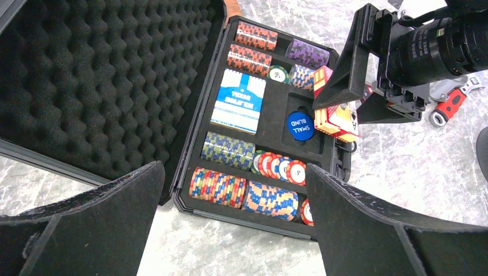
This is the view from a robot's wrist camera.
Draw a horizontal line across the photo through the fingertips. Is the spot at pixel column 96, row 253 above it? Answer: no
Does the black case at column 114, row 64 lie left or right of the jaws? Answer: left
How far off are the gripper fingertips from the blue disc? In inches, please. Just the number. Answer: 10.5
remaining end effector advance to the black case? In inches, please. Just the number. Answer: 5.2
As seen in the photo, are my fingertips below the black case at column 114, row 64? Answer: yes
